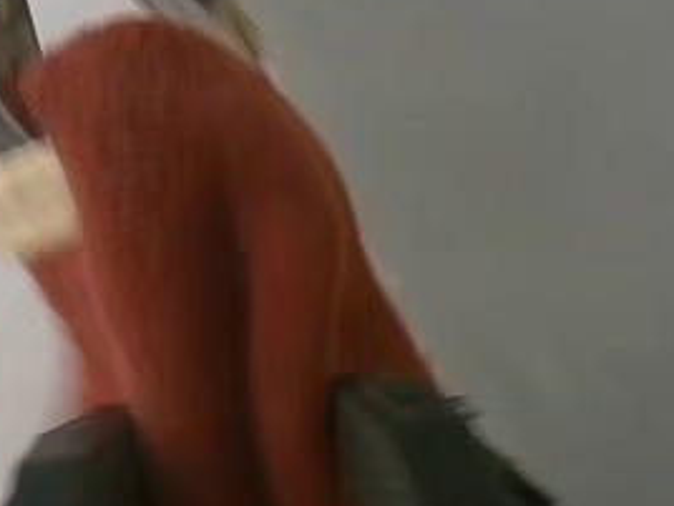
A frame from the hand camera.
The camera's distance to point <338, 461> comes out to 10.0 centimeters.
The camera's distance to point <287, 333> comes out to 9.8 centimeters.
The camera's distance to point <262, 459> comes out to 9.8 centimeters.
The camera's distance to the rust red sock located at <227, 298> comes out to 9.7 centimeters.
